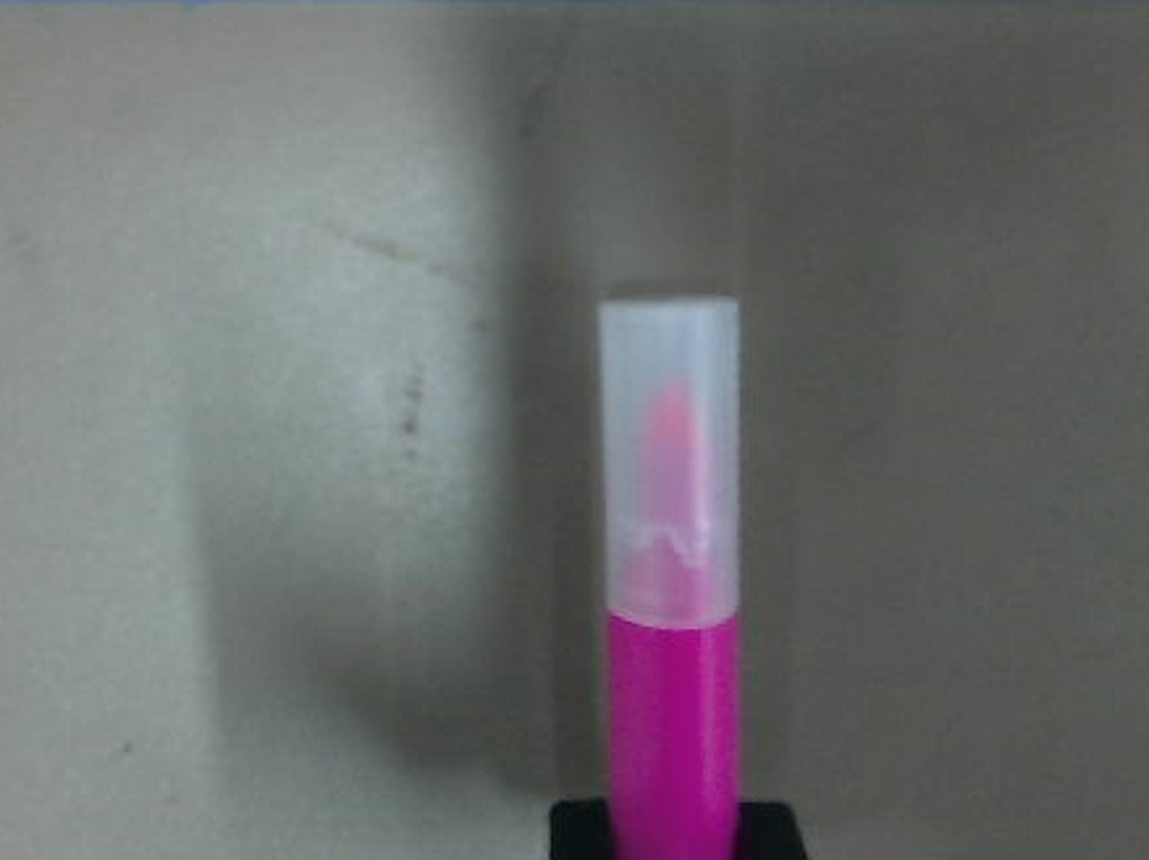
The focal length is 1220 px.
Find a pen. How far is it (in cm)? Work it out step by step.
Location: (665, 347)
Edges: (609, 682), (735, 681)
Span in the image = √((735 − 609)² + (682 − 681)²) = 126 px
Physical span ≈ 1.4 cm
Distance = focal length × physical span / span in the image = 1220 × 1.4 / 126 = 13.6 cm
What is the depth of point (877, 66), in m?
0.146
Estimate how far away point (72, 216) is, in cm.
14.8
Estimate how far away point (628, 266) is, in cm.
15.0
